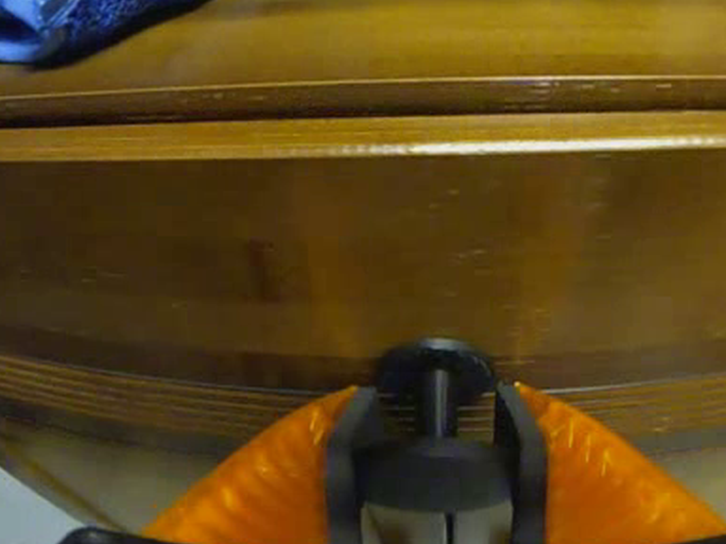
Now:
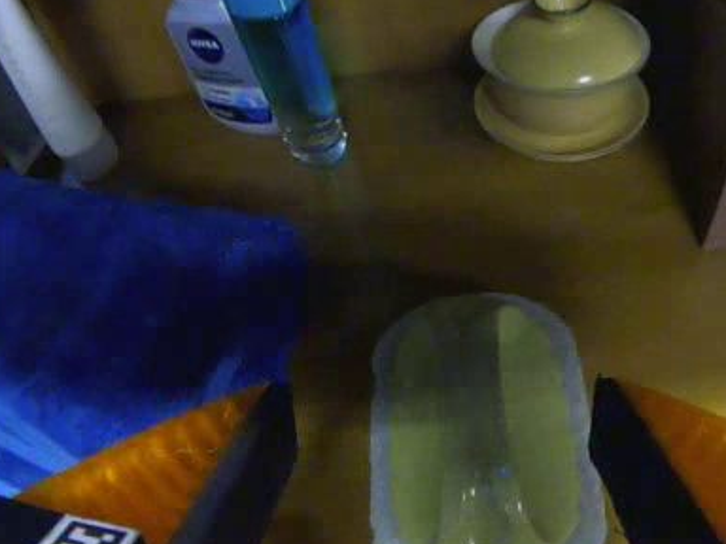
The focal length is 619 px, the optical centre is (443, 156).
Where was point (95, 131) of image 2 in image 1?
out of view
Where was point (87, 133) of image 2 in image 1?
out of view
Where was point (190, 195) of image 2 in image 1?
out of view
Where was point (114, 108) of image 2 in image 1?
out of view
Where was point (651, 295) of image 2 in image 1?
out of view
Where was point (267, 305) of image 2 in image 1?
out of view
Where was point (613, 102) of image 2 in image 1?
out of view
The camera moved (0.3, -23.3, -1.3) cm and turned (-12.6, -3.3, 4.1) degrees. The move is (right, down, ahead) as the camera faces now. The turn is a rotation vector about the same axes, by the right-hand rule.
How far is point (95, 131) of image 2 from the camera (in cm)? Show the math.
In image 1: out of view, so can't triangulate
Depth ≈ 32.5 cm
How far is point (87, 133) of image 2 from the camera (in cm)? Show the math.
In image 1: out of view, so can't triangulate
Depth ≈ 31.9 cm
